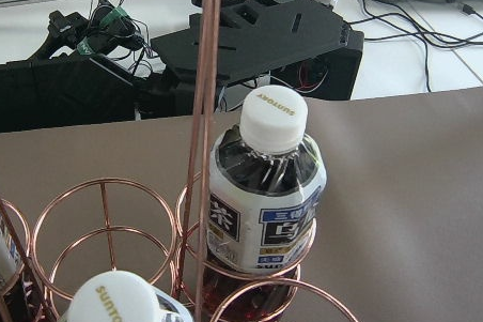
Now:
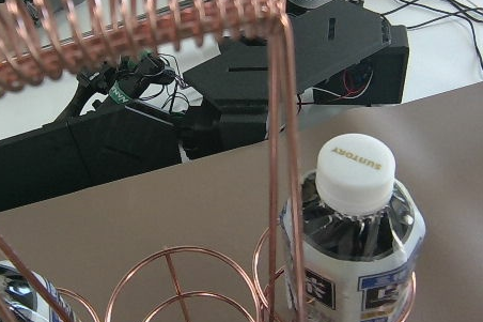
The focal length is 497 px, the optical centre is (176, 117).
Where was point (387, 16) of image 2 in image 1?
[352, 25]
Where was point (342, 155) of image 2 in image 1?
[264, 100]
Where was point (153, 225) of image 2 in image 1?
[96, 170]
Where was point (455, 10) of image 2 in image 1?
[415, 30]
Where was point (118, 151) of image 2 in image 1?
[75, 100]
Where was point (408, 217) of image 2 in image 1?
[313, 167]
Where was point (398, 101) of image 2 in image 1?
[344, 100]
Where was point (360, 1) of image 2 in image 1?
[330, 6]
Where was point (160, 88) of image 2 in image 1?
[127, 52]
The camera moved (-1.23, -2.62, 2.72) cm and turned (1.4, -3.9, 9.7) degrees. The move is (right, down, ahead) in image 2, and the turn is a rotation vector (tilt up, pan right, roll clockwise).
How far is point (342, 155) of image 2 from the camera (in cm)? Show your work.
Match in image 1: (264, 100)
Lens distortion: small
With the camera's turn undone = (264, 100) rotated by (-1.4, 3.9, -9.7) degrees = (296, 94)
Disparity in y = 94 − 155 = -61 px
Pixels from centre = 94 − 117 = -23 px
Depth = (focal length × move down − pixels from centre × move ahead) ÷ disparity = (497 × (-2.62) − (-23) × 2.72) ÷ (-61) = (-1302.14 − (-62.56)) ÷ (-61) = -1239.58 ÷ (-61) = 20.3 cm
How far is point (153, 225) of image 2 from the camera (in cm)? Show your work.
Match in image 1: (96, 170)
Lens distortion: small
With the camera's turn undone = (96, 170) rotated by (-1.4, 3.9, -9.7) degrees = (141, 192)
Disparity in y = 192 − 225 = -33 px
Pixels from centre = 192 − 117 = 75 px
Depth = (focal length × move down − pixels from centre × move ahead) ÷ disparity = (497 × (-2.62) − 75 × 2.72) ÷ (-33) = (-1302.14 − 204) ÷ (-33) = -1506.14 ÷ (-33) = 45.6 cm
